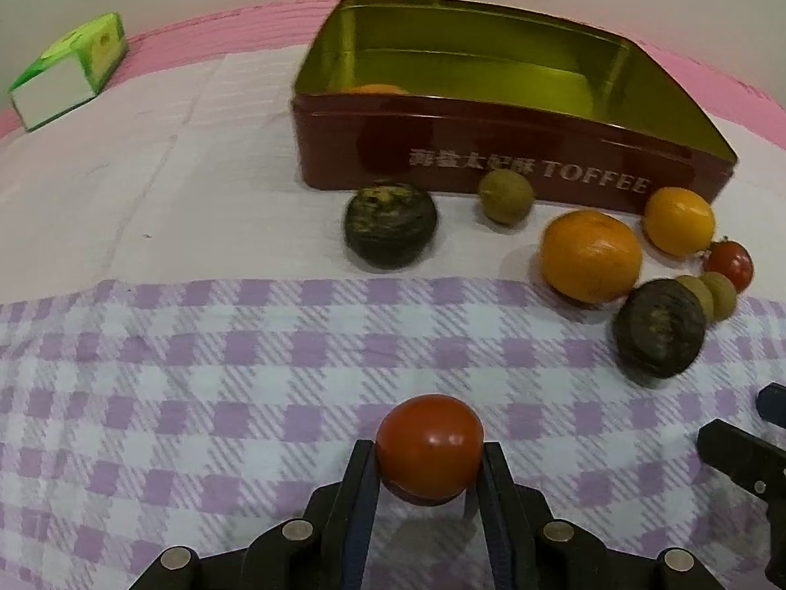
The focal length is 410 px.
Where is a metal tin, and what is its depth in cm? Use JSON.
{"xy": [557, 101], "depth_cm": 24.2}
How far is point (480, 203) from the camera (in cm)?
18.1
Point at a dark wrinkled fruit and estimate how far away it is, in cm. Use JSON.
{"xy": [661, 323], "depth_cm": 13.6}
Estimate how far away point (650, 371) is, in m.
0.14
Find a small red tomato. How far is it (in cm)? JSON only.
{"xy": [429, 440], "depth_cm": 10.6}
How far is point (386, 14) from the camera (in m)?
0.23
